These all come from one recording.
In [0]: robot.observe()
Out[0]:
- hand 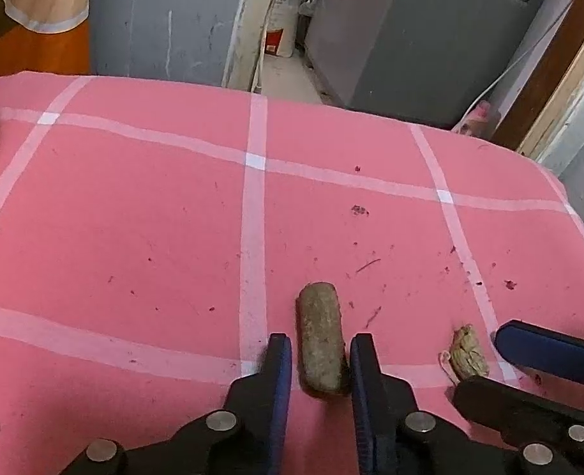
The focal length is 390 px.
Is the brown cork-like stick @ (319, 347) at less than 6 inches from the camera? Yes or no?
Yes
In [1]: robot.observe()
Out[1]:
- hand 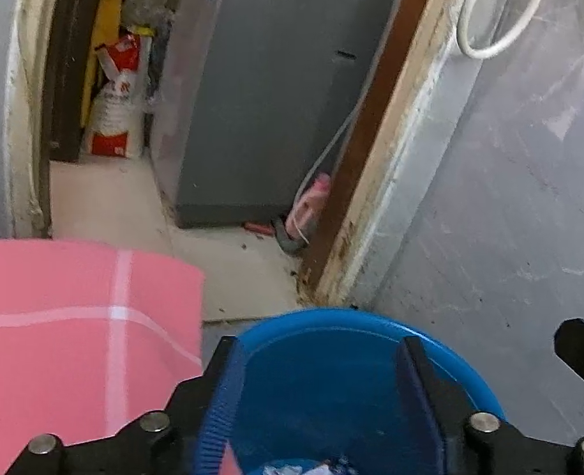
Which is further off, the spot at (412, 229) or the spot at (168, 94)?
The spot at (168, 94)
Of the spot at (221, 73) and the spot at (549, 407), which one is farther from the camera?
The spot at (221, 73)
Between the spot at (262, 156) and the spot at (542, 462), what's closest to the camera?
The spot at (542, 462)
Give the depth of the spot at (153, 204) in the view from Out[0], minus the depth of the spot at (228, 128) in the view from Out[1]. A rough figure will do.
-34 inches
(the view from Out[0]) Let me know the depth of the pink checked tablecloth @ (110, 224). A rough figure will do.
5 inches
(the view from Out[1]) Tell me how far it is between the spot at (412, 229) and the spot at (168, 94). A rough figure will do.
34 inches
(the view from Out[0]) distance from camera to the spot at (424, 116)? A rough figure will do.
46 inches
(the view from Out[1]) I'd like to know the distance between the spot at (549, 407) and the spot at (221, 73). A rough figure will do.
41 inches
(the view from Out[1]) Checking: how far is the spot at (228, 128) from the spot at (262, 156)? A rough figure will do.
6 inches
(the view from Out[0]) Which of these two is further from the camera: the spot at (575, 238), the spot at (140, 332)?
The spot at (575, 238)
